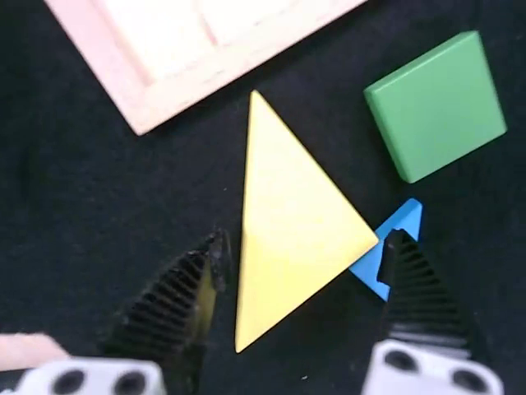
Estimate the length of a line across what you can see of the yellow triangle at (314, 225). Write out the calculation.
Physical span ≈ 4.7 cm
Edges: (242, 221), (370, 229)
Span in pixels = √((370 - 242)² + (229 - 221)²) = 128 px
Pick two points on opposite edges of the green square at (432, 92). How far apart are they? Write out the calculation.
Physical span ≈ 3.7 cm
Edges: (415, 59), (465, 154)
Span in pixels = √((465 - 415)² + (154 - 59)²) = 107 px
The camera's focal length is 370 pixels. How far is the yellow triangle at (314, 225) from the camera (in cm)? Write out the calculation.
Depth = focal length × physical span / span in pixels = 370 × 4.7 / 128 = 13.6 cm
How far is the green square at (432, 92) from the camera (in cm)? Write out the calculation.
Depth = focal length × physical span / span in pixels = 370 × 3.7 / 107 = 12.8 cm
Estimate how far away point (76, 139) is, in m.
0.118
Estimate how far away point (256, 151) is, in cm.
12.4
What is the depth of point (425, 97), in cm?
12.0
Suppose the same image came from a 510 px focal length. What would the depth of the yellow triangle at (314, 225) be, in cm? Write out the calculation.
Depth = focal length × physical span / span in pixels = 510 × 4.7 / 128 = 18.7 cm
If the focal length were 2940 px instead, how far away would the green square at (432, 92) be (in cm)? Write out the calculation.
Depth = focal length × physical span / span in pixels = 2940 × 3.7 / 107 = 101.7 cm
